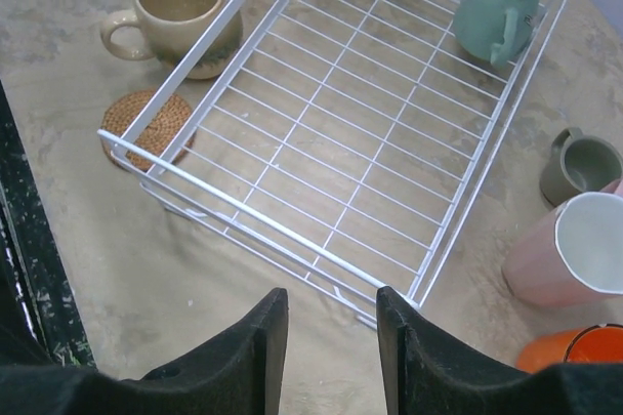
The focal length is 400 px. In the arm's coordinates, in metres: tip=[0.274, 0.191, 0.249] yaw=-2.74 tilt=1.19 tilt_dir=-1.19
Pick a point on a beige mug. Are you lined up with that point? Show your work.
Beige mug: at (171, 25)
Going straight down, the gripper lands at: (319, 343)
Error right in the picture ≈ -0.139 m
Error up in the picture ≈ 0.279 m
Picture right, in the arm's axes = (cos(yaw), sin(yaw)) = (cos(-2.74), sin(-2.74)) = (-0.920, -0.391)
Picture up, in the arm's axes = (-sin(yaw), cos(yaw)) = (0.391, -0.920)
Move = error right × picture right + error up × picture up = -0.139 × (-0.920, -0.391) + 0.279 × (0.391, -0.920) = (0.237, -0.202) m
Target = tip + move = (0.274, 0.191) + (0.237, -0.202) = (0.511, -0.011) m
Distance to move = √(0.237² + (-0.202)²) = 0.311 m
Lined up (within 0.02 m)? 0.311 ≥ 0.02, so no
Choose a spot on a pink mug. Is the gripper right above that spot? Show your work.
Pink mug: at (588, 251)
Going straight down, the gripper lands at: (319, 343)
Error right in the picture ≈ 0.237 m
Error up in the picture ≈ 0.074 m
Picture right, in the arm's axes = (cos(yaw), sin(yaw)) = (cos(-2.74), sin(-2.74)) = (-0.920, -0.391)
Picture up, in the arm's axes = (-sin(yaw), cos(yaw)) = (0.391, -0.920)
Move = error right × picture right + error up × picture up = 0.237 × (-0.920, -0.391) + 0.074 × (0.391, -0.920) = (-0.189, -0.161) m
Target = tip + move = (0.274, 0.191) + (-0.189, -0.161) = (0.085, 0.030) m
Distance to move = √((-0.189)² + (-0.161)²) = 0.248 m
Lined up (within 0.02 m)? 0.248 ≥ 0.02, so no
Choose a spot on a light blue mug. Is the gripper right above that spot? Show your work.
Light blue mug: at (493, 30)
Going straight down, the gripper lands at: (319, 343)
Error right in the picture ≈ 0.171 m
Error up in the picture ≈ 0.299 m
Picture right, in the arm's axes = (cos(yaw), sin(yaw)) = (cos(-2.74), sin(-2.74)) = (-0.920, -0.391)
Picture up, in the arm's axes = (-sin(yaw), cos(yaw)) = (0.391, -0.920)
Move = error right × picture right + error up × picture up = 0.171 × (-0.920, -0.391) + 0.299 × (0.391, -0.920) = (-0.040, -0.342) m
Target = tip + move = (0.274, 0.191) + (-0.040, -0.342) = (0.234, -0.151) m
Distance to move = √((-0.040)² + (-0.342)²) = 0.344 m
Lined up (within 0.02 m)? 0.344 ≥ 0.02, so no
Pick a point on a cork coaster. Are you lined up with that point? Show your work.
Cork coaster: at (121, 113)
Going straight down, the gripper lands at: (319, 343)
Error right in the picture ≈ -0.215 m
Error up in the picture ≈ 0.240 m
Picture right, in the arm's axes = (cos(yaw), sin(yaw)) = (cos(-2.74), sin(-2.74)) = (-0.920, -0.391)
Picture up, in the arm's axes = (-sin(yaw), cos(yaw)) = (0.391, -0.920)
Move = error right × picture right + error up × picture up = -0.215 × (-0.920, -0.391) + 0.240 × (0.391, -0.920) = (0.292, -0.137) m
Target = tip + move = (0.274, 0.191) + (0.292, -0.137) = (0.566, 0.054) m
Distance to move = √(0.292² + (-0.137)²) = 0.323 m
Lined up (within 0.02 m)? 0.323 ≥ 0.02, so no
